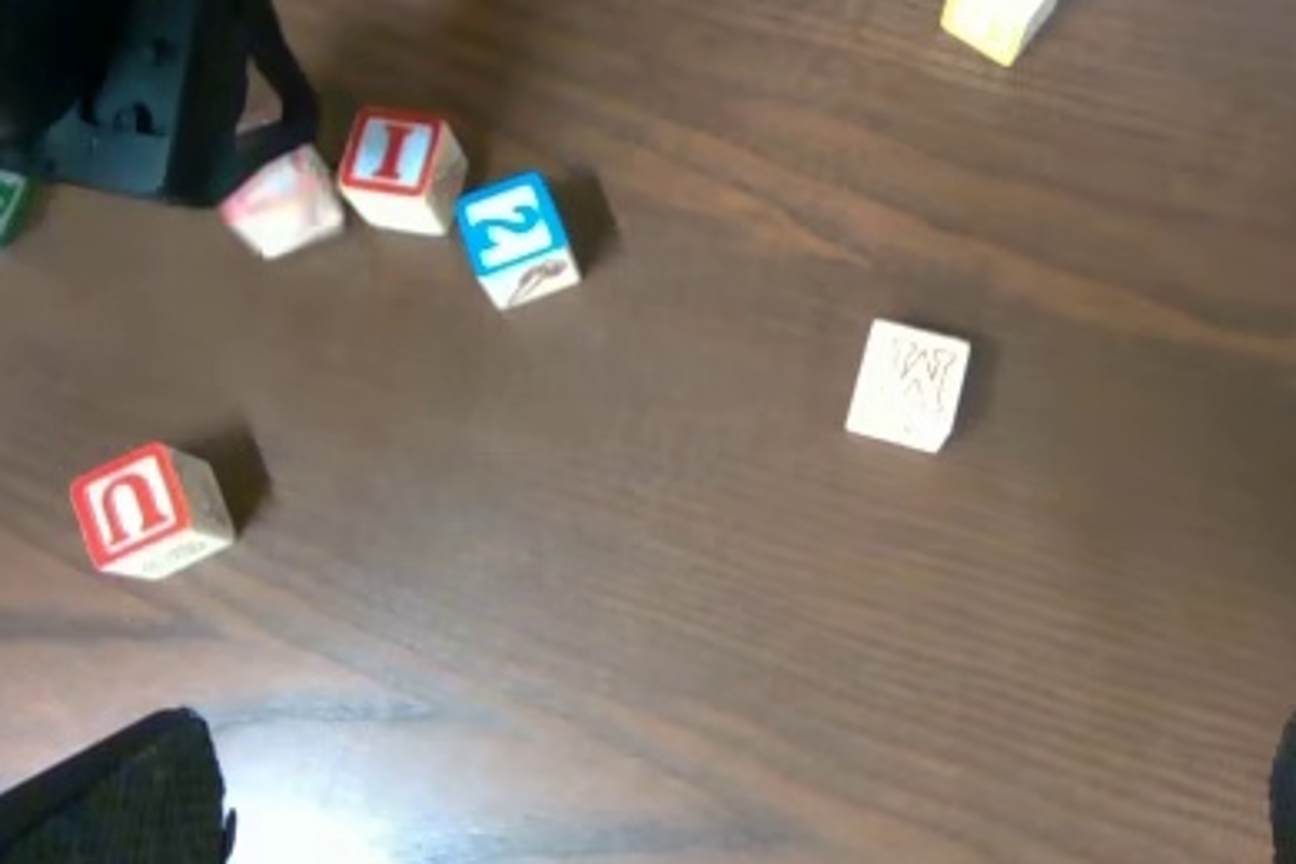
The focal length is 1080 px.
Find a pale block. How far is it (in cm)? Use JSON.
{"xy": [908, 397], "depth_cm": 32.4}
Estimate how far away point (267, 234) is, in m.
0.356
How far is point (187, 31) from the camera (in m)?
0.242
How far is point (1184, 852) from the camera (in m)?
0.314
